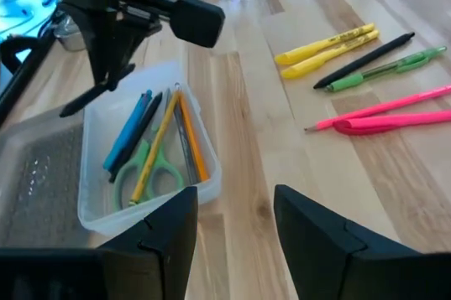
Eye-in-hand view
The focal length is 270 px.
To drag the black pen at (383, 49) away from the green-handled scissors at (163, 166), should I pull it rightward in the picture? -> Yes.
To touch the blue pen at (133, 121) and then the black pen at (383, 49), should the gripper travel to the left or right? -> Right.
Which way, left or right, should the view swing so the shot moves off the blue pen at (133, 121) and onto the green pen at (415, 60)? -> Right.
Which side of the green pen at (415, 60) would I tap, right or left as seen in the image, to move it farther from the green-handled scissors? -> Left.
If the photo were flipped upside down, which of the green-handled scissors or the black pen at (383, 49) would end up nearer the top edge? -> The green-handled scissors.
